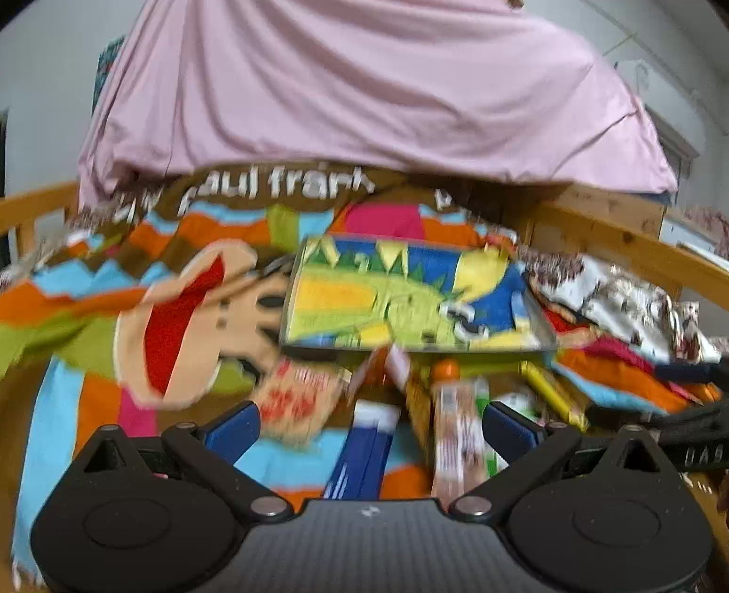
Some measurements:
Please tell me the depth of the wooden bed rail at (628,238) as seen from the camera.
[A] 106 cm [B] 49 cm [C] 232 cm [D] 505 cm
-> B
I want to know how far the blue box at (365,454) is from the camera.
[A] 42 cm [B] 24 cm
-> B
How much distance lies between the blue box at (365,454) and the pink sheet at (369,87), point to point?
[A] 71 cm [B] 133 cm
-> A
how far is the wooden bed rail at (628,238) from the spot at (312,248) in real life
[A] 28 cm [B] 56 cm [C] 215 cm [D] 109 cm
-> B
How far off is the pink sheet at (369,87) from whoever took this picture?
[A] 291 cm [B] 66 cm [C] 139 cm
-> B
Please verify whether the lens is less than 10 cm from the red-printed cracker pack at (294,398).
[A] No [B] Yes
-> A
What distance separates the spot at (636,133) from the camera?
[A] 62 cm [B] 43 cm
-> A
